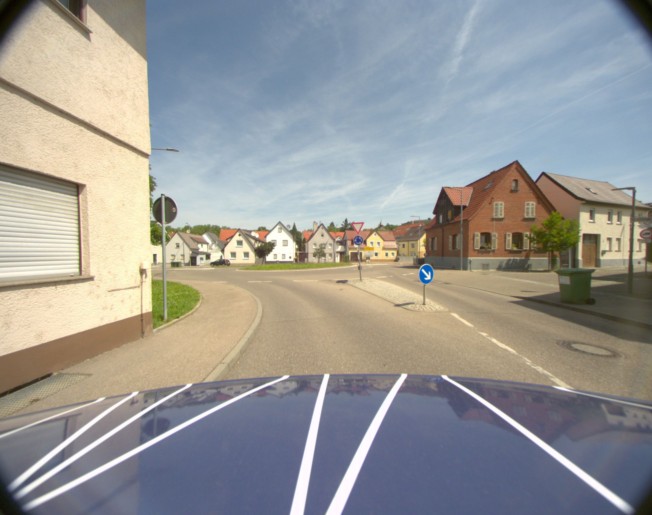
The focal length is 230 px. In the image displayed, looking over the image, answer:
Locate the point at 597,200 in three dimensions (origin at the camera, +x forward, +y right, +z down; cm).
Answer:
(2188, 2580, -565)

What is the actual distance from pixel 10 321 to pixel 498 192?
26.6m

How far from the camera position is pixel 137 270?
13.0ft

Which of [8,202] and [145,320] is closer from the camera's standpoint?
[8,202]

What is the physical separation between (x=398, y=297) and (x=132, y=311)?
8.06m

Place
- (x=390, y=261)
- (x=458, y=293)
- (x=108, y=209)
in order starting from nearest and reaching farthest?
(x=108, y=209)
(x=458, y=293)
(x=390, y=261)

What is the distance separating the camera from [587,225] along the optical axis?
68.2 ft

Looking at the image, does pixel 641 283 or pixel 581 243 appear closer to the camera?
pixel 641 283

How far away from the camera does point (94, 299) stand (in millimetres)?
3280

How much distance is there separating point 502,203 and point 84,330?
26452 mm

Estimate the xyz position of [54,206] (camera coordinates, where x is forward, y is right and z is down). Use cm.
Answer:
(289, -345, -68)

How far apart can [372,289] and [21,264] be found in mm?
10523

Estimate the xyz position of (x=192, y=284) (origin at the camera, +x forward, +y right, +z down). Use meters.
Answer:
(14.07, -8.27, 1.50)

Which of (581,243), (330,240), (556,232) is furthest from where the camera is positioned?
(330,240)

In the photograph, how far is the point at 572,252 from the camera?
2085cm

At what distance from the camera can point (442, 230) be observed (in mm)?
25620

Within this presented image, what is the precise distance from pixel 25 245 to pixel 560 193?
108 ft

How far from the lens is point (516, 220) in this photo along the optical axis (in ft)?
67.2

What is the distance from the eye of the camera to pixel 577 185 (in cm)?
2367

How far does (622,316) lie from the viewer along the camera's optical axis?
6.11 metres

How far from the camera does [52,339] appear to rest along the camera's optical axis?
2.79 meters

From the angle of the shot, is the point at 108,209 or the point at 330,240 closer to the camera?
the point at 108,209

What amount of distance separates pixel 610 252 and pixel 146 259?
3556cm
